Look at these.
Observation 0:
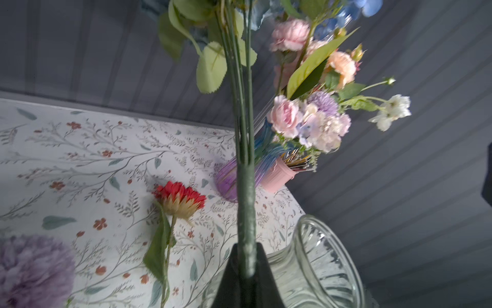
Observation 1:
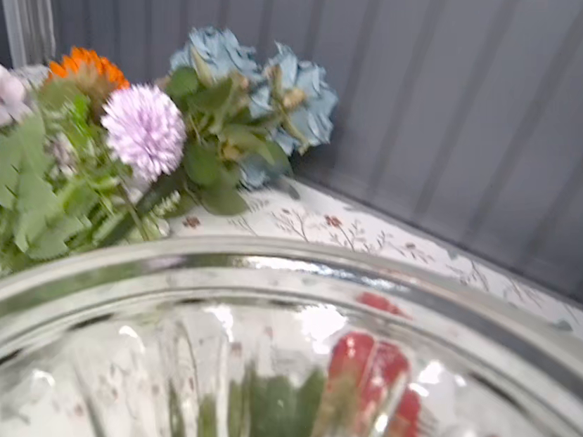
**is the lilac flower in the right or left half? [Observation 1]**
left

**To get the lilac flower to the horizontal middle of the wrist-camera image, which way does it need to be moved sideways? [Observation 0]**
left

